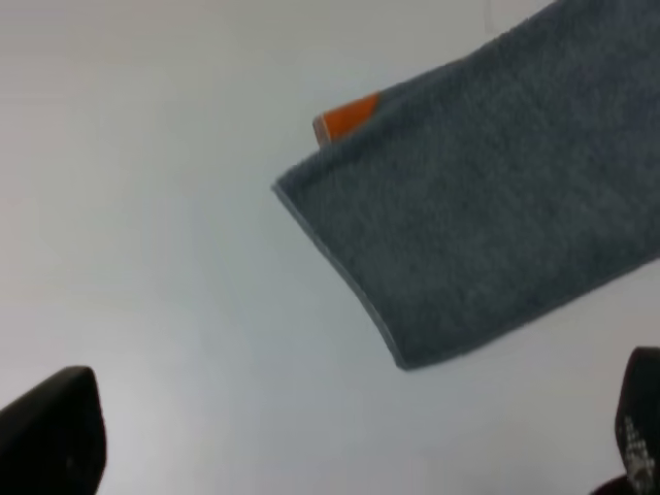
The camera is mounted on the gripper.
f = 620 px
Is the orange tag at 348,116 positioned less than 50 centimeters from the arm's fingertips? yes
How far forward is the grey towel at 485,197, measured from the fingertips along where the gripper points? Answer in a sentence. Depth-wise, along the approach, the grey towel at 485,197 lies in front of the fingers by 242 millimeters.
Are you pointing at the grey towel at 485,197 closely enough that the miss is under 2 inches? no
